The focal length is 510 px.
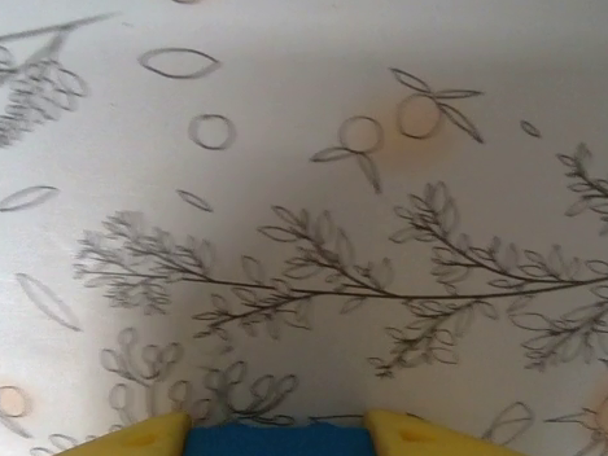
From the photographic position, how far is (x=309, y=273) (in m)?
0.085

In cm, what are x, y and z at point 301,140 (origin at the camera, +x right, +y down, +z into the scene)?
(-0.1, -1.3, 7.9)

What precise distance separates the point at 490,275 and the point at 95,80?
70mm

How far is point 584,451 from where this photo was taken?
0.311ft

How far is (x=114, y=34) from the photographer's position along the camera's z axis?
2.92 inches

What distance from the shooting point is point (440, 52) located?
76 mm

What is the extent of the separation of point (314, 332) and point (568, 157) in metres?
0.049

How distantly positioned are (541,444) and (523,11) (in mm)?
75

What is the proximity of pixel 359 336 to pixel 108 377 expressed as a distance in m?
0.046

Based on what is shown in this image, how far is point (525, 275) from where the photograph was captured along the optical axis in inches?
3.36

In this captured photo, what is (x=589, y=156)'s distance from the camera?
0.264 ft

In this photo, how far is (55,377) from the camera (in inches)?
3.51

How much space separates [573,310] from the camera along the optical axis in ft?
0.286

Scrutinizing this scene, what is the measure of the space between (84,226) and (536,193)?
0.073 metres

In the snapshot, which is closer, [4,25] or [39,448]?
[4,25]

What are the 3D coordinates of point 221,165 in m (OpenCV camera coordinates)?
(-0.013, -0.010, 0.080)

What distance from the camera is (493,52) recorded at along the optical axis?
76 millimetres

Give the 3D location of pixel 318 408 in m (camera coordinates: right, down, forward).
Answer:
(0.003, 0.033, 0.092)

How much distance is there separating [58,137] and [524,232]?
0.249 ft
